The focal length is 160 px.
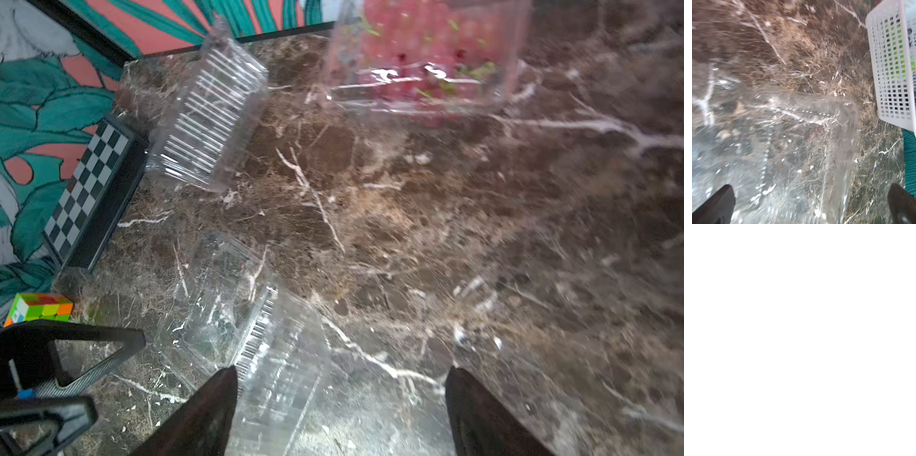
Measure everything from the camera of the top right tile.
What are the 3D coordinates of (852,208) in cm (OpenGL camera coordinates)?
(11.3, -20.9, -37.3)

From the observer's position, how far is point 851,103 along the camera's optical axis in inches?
14.58

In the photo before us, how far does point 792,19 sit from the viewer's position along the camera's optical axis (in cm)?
26.0

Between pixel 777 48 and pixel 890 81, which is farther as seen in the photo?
pixel 890 81

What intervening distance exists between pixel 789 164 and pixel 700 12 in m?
0.22

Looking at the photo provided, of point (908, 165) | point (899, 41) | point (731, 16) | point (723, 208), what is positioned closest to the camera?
point (723, 208)

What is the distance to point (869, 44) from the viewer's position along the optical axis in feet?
1.37

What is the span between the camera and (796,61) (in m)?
0.27

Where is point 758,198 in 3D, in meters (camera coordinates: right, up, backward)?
(-0.063, -0.111, -0.229)

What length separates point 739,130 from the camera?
210mm

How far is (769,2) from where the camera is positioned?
0.767 feet

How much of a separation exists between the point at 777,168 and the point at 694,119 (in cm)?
12.8

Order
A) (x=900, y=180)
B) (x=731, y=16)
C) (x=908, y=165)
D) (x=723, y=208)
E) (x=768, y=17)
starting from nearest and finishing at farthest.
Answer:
(x=723, y=208), (x=731, y=16), (x=768, y=17), (x=900, y=180), (x=908, y=165)

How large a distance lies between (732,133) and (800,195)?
0.15 meters

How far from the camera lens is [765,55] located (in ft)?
0.76

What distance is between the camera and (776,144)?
0.24 meters

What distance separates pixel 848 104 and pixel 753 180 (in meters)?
0.24

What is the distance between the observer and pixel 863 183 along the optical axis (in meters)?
0.40

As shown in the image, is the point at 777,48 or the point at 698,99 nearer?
the point at 698,99

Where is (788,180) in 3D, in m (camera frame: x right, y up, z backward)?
(-0.025, -0.102, -0.259)

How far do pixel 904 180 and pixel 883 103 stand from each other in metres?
0.34

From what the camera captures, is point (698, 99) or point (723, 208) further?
point (698, 99)

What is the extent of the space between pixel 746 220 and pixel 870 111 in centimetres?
36.2
